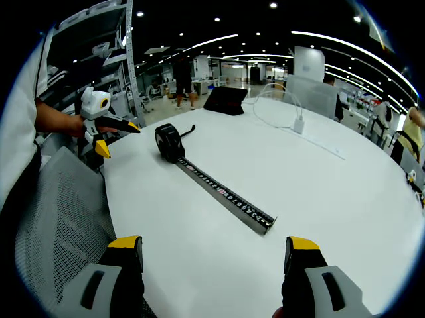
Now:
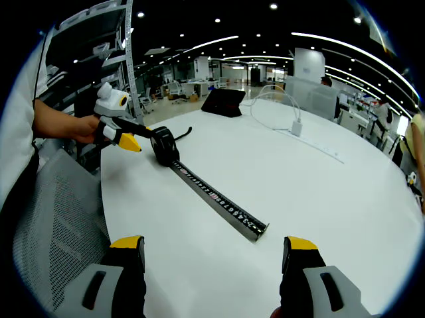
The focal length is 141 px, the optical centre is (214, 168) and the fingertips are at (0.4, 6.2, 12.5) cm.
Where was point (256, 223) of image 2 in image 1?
[265, 216]
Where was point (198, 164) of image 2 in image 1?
[204, 161]
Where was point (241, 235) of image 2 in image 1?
[250, 229]
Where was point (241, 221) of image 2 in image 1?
[249, 215]
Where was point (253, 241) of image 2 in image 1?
[261, 234]
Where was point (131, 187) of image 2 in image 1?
[136, 184]
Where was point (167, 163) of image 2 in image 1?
[173, 160]
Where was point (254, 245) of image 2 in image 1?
[262, 238]
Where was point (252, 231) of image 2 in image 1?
[261, 224]
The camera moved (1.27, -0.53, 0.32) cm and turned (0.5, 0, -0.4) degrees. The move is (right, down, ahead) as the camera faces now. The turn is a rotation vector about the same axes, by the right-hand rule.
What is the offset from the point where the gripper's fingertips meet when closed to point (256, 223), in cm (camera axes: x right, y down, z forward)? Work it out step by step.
In image 1: (265, 216)
Lens distortion: small
Corrected for the turn = (265, 216) rotated by (-0.5, 0, 0.4) degrees = (265, 218)
Parallax in x = 265 - 256 = 9 px, too small to triangulate
Estimated depth ~ 18.4 cm
Right of the camera ~ 6.0 cm
Down from the camera ~ 7.8 cm
From the fingertips = (right, down, depth) - fingertips = (6.0, 7.8, 18.4) - (0.4, 6.2, 12.5) = (5.6, 1.6, 5.9) cm
Is that point where the fingertips would close? no
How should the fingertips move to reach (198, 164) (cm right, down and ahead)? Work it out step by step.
In image 1: (204, 161)
Lens distortion: small
Corrected for the turn = (204, 161) rotated by (-0.5, 0, 0.4) degrees = (204, 162)
Parallax in x = 204 - 198 = 6 px, too small to triangulate
Estimated depth ~ 32.1 cm
Right of the camera = (x - centre x) * depth / focal length = (198 - 214) * 32.1 / 141 = -3.6 cm
Down from the camera = (y - centre y) * depth / focal length = (164 - 168) * 32.1 / 141 = -0.9 cm
From the fingertips = (right, down, depth) - fingertips = (-3.6, -0.9, 32.1) - (0.4, 6.2, 12.5) = (-4.0, -7.1, 19.6) cm
Is that point where the fingertips would close? no
